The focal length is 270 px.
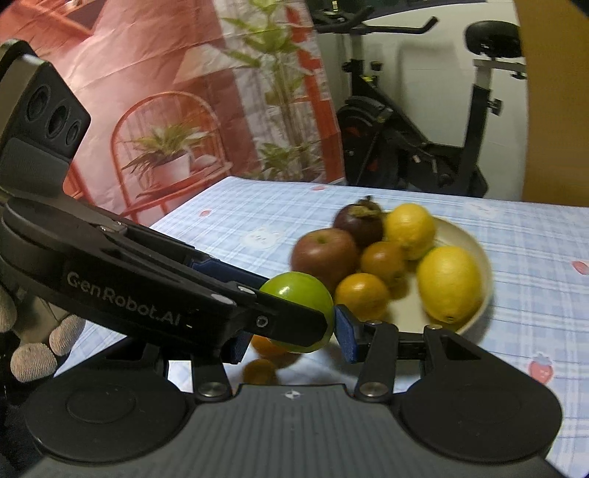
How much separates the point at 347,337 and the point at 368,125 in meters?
1.109

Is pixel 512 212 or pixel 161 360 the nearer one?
pixel 161 360

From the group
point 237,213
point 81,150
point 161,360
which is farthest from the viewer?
point 81,150

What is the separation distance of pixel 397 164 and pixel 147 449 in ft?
3.813

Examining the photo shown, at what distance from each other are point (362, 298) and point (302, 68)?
1.030 meters

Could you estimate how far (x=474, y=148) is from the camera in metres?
0.704

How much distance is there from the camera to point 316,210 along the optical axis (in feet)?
1.337

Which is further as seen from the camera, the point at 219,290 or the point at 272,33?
the point at 272,33

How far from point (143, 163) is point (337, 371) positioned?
893 millimetres

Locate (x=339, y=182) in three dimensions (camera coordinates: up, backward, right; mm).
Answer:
(282, -1219, 212)

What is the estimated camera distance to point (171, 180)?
2.865 ft

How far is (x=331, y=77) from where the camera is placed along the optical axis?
1.234 metres

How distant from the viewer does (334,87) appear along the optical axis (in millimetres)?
1260

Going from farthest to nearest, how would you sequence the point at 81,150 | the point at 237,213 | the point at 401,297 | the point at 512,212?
1. the point at 81,150
2. the point at 237,213
3. the point at 512,212
4. the point at 401,297

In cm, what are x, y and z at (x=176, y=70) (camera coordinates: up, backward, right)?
(57.6, -72.2, -38.7)

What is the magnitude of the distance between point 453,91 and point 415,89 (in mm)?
206

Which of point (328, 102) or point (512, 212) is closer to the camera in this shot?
point (512, 212)

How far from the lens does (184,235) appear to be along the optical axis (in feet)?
1.474

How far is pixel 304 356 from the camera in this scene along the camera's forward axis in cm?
20.9

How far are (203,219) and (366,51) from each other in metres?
1.243

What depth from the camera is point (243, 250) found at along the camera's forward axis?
363 mm

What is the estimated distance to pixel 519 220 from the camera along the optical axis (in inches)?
10.57

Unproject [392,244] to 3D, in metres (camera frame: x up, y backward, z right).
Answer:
(0.000, -0.230, 0.087)
